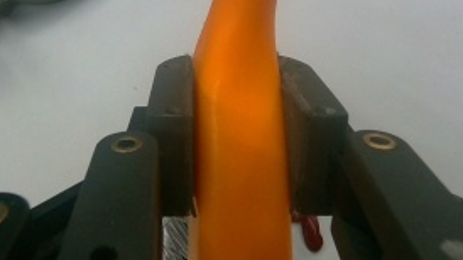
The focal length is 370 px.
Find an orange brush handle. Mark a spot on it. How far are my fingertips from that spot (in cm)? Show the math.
Where the fingertips would meet: pixel (232, 112), depth ≈ 11.2 cm
Orange brush handle: pixel (240, 232), depth ≈ 7.7 cm
Forward = object depth - fingertip depth = 7.7 - 11.2 = -3.5 cm
Right of the fingertips ≈ -0.1 cm
Down from the fingertips ≈ 2.3 cm
Total distance = √(forward² + right² + down²) = √((-3.5)² + (-0.1)² + 2.3²) = 4.2 cm
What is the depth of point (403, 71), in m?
0.21
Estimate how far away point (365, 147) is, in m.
0.07
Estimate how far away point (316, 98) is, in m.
0.08
